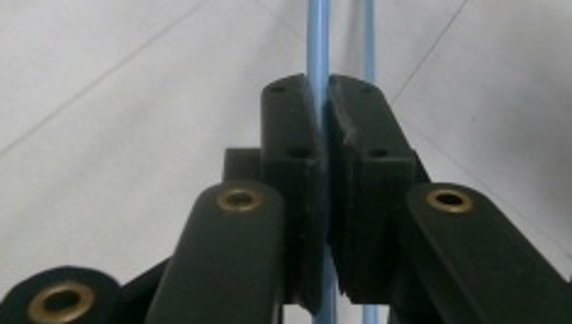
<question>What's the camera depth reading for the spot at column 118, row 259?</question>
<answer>164 mm</answer>
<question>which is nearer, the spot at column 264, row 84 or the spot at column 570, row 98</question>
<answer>The spot at column 264, row 84</answer>
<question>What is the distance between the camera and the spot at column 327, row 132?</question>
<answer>108 mm</answer>
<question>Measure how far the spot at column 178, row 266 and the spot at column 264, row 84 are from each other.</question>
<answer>162 mm</answer>
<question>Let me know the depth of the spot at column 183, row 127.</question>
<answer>196 mm</answer>
